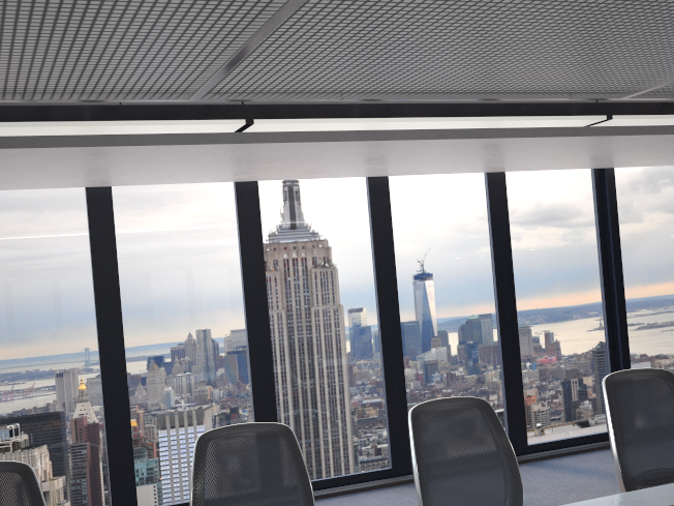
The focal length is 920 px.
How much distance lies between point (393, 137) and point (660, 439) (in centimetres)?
238

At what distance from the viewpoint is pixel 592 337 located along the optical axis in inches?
333

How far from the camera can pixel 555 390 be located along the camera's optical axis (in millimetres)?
8263

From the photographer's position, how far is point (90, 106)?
391 centimetres

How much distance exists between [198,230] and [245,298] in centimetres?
65

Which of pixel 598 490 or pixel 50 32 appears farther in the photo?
pixel 598 490

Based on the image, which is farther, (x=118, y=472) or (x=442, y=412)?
(x=118, y=472)

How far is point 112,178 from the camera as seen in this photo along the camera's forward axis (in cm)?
626

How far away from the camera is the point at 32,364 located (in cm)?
660

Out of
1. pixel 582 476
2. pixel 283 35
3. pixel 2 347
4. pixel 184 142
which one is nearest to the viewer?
pixel 283 35

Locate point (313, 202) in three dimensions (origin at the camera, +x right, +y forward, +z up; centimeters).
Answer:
(-19, 750, 41)

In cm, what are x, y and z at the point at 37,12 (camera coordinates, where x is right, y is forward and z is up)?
(-63, 194, 50)

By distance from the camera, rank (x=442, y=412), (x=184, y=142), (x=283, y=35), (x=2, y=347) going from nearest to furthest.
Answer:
(x=283, y=35) < (x=442, y=412) < (x=184, y=142) < (x=2, y=347)

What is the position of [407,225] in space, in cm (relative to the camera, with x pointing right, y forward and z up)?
(60, 781, 24)

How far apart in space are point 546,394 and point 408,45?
627cm

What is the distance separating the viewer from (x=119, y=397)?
6799mm

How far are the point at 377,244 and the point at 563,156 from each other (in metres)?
1.65

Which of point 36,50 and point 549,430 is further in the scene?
point 549,430

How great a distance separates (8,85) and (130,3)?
76cm

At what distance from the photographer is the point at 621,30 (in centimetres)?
250

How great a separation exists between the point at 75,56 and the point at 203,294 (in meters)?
4.89

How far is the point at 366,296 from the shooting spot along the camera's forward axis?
7.62 meters

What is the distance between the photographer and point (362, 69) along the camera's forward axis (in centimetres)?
270
